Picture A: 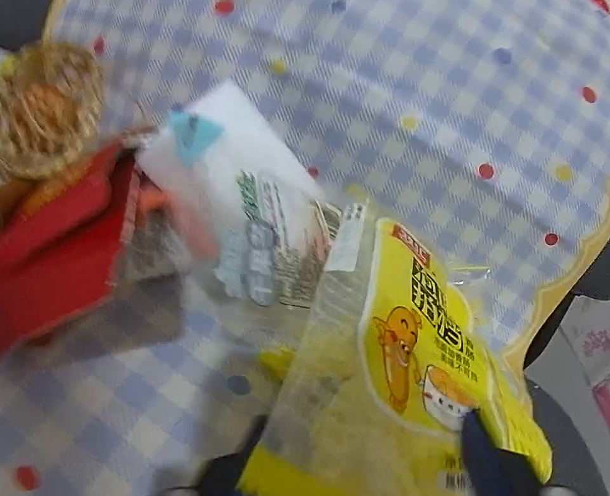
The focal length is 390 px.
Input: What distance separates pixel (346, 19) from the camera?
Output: 0.269 meters.
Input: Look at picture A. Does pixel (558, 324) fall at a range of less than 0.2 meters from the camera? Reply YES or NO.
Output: NO.
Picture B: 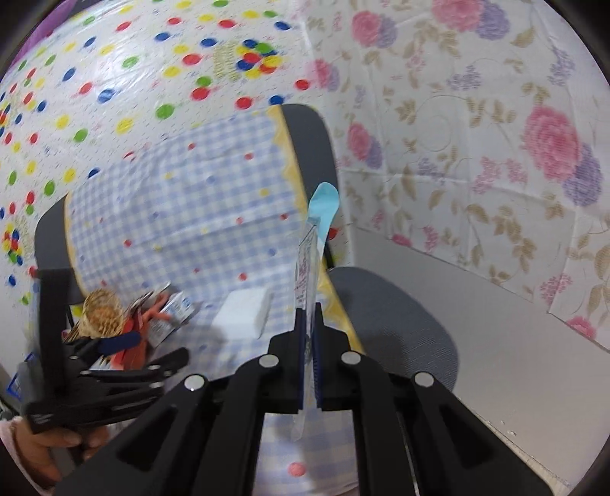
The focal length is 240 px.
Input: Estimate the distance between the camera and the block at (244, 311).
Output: 0.334 meters.
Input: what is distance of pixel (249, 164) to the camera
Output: 0.414 meters.
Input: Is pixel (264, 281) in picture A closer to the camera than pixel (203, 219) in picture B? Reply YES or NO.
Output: YES.
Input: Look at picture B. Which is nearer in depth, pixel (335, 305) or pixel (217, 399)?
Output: Pixel (217, 399).
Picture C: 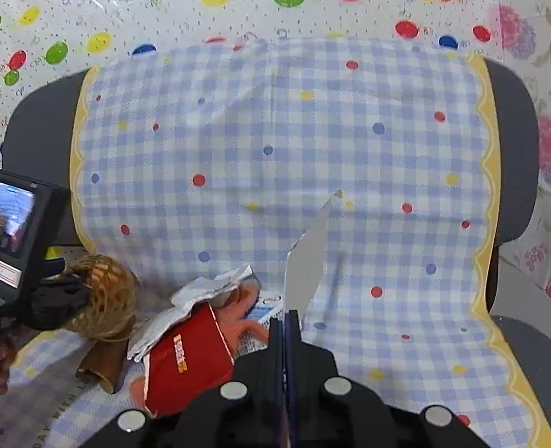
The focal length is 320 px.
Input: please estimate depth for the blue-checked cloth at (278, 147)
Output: 0.367 meters.
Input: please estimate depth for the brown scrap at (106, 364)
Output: 0.253 meters.
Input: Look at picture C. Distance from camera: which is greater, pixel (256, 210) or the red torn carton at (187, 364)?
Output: Pixel (256, 210).
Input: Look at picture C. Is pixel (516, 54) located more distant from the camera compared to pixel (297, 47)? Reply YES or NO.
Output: YES.
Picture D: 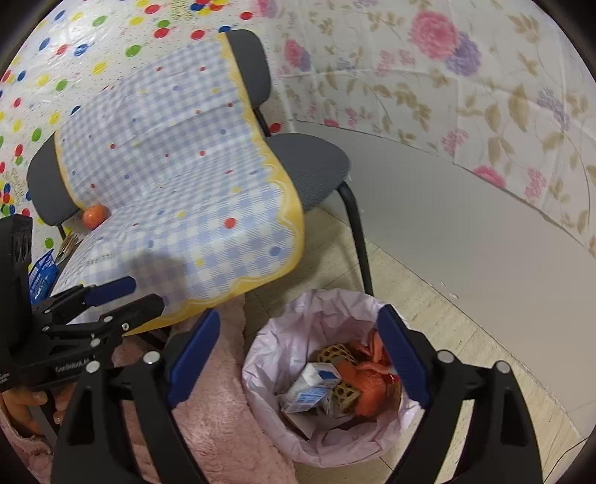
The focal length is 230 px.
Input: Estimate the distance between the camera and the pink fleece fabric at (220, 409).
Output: 0.220 meters.
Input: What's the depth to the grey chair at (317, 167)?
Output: 0.311 meters.
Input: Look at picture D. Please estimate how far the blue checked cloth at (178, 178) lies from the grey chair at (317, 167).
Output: 0.340 meters.
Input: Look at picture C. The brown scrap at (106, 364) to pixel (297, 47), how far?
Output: 0.418 meters.
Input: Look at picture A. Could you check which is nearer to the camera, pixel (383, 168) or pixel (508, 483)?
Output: Pixel (508, 483).
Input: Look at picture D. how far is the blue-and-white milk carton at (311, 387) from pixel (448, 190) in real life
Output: 0.486 meters.
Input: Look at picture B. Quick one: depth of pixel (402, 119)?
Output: 0.416 meters.
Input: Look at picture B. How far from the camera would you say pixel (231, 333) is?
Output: 0.323 meters.
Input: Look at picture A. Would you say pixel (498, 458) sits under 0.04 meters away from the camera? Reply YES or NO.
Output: NO.
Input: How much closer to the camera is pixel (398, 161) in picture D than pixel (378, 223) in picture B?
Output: 0.131 meters.
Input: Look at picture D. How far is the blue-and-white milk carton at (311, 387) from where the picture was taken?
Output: 0.319 meters.
